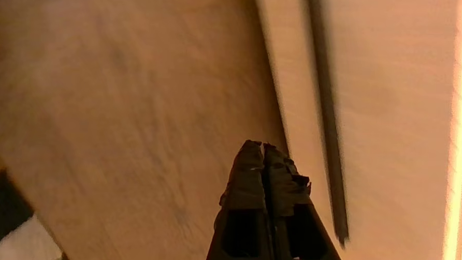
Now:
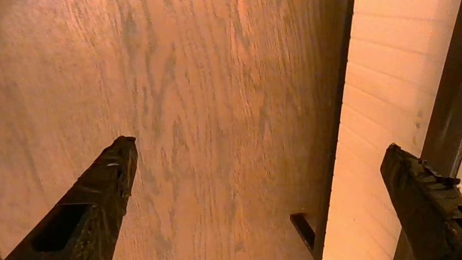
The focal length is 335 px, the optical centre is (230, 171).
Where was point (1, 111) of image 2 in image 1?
[44, 138]
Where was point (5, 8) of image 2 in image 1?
[34, 66]
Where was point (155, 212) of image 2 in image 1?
[168, 187]
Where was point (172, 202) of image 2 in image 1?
[178, 176]
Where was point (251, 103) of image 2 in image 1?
[216, 89]
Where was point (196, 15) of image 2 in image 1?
[161, 37]
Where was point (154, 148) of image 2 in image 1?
[155, 139]
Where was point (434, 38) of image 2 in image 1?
[301, 17]
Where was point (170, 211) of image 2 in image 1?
[178, 183]
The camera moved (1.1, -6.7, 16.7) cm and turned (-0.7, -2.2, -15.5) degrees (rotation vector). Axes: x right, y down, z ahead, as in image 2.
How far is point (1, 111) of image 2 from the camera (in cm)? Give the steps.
Match in image 1: (44, 138)
Lens distortion: small
Without the rotation = (44, 138) rotated by (0.7, 2.2, 15.5) degrees = (76, 89)
Parallax in x = 76 − 1 = 75 px
Pixels from centre = 76 − 230 = -154 px
Depth = (focal length × move right − pixels from centre × move ahead) / parallax = (335 × 1.1 − (-154) × 16.7) / 75 = (368.5 − (-2571.8)) / 75 = 2940.3 / 75 = 39.2 cm
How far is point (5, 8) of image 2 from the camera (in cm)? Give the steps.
Match in image 1: (34, 66)
Lens distortion: small
Without the rotation = (34, 66) rotated by (0.7, 2.2, 15.5) degrees = (85, 17)
Parallax in x = 85 − 5 = 80 px
Pixels from centre = 85 − 230 = -145 px
Depth = (focal length × move right − pixels from centre × move ahead) / parallax = (335 × 1.1 − (-145) × 16.7) / 80 = (368.5 − (-2421.5)) / 80 = 2790 / 80 = 34.9 cm
